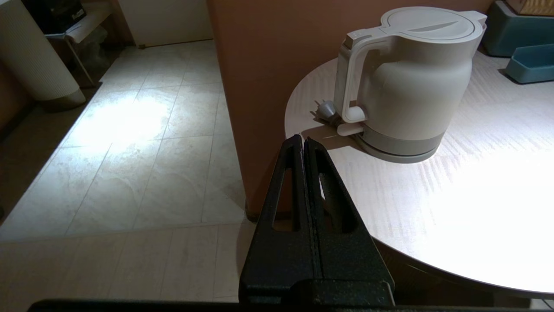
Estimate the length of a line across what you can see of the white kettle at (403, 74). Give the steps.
Physical span ≈ 17.3 cm
Edge pixels: (340, 47), (461, 99)
Span in pixels = √((461 − 340)² + (99 − 47)²) = 132 px
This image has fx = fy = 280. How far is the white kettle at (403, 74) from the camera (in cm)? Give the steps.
Distance from the camera = focal length × physical span ÷ span in pixels = 280 × 17.3 ÷ 132 = 36.7 cm
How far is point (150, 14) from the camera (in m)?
2.426
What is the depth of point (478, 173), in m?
0.405
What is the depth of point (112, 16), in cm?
239.5
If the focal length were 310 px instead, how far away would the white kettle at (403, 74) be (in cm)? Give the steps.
Distance from the camera = focal length × physical span ÷ span in pixels = 310 × 17.3 ÷ 132 = 40.6 cm
